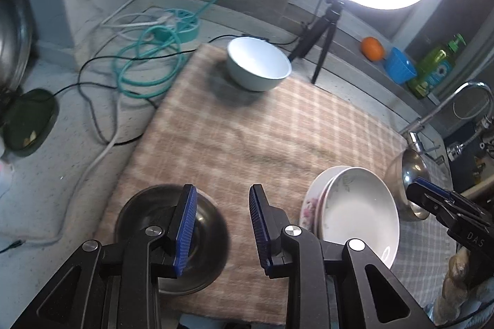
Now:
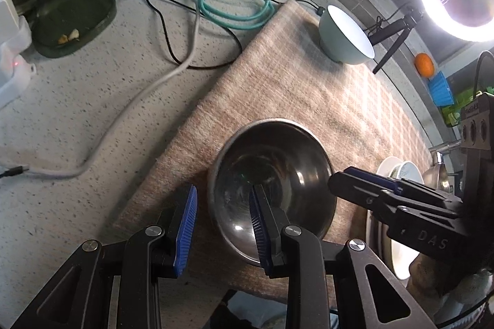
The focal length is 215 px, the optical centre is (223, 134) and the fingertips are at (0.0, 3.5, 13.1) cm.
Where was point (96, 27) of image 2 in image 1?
[47, 126]
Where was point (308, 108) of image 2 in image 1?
[220, 152]
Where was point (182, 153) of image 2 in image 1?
[113, 217]
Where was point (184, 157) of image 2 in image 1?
[115, 220]
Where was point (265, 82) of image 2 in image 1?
[174, 142]
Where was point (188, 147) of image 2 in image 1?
[117, 212]
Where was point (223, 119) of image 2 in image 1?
[140, 185]
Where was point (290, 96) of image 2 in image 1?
[200, 147]
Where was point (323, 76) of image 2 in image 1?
[238, 114]
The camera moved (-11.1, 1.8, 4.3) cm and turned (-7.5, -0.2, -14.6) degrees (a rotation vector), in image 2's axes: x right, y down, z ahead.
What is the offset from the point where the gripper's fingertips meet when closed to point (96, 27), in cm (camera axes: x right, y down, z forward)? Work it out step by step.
Match in image 1: (47, 126)
Lens distortion: too large to triangulate
Estimated depth ≈ 21.5 cm
Right of the camera ≈ -16.3 cm
Down from the camera ≈ -13.8 cm
From the fingertips = (right, down, depth) - fingertips = (-16.3, -13.8, 21.5) - (0.0, 3.5, 13.1) = (-16.3, -17.3, 8.4) cm
Between the fingers? no
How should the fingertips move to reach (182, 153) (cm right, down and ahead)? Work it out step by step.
Match in image 1: (113, 217)
Lens distortion: too large to triangulate
Estimated depth ≈ 18.5 cm
Right of the camera = (x - centre x) * depth / focal length = (182 - 223) * 18.5 / 215 = -3.5 cm
Down from the camera = (y - centre y) * depth / focal length = (153 - 134) * 18.5 / 215 = 1.6 cm
From the fingertips = (right, down, depth) - fingertips = (-3.5, 1.6, 18.5) - (0.0, 3.5, 13.1) = (-3.5, -1.9, 5.4) cm
Between the fingers? no
